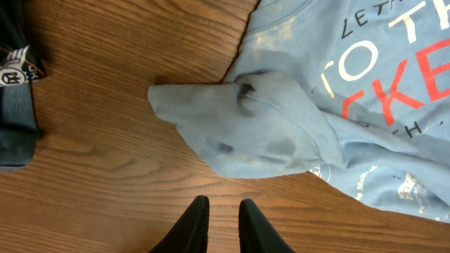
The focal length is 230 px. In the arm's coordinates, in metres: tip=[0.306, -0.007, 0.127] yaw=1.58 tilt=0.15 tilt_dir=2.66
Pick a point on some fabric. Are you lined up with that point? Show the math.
Fabric: at (22, 71)
Going straight down, the gripper lands at: (215, 120)
Gap right in the picture ≈ -0.146 m
Gap up in the picture ≈ 0.046 m
Picture right, in the arm's axes = (cos(yaw), sin(yaw)) = (cos(1.58), sin(1.58)) = (-0.009, 1.000)
Picture up, in the arm's axes = (-sin(yaw), cos(yaw)) = (-1.000, -0.009)
Move = gap right * picture right + gap up * picture up = -0.146 * (-0.009, 1.000) + 0.046 * (-1.000, -0.009) = (-0.045, -0.146) m
New position = tip + move = (0.306, -0.007) + (-0.045, -0.146) = (0.261, -0.153) m
Length of the move = sqrt((-0.045)^2 + (-0.146)^2) = 0.153 m
Lined up (within 0.02 m)? 0.153 >= 0.02, so no
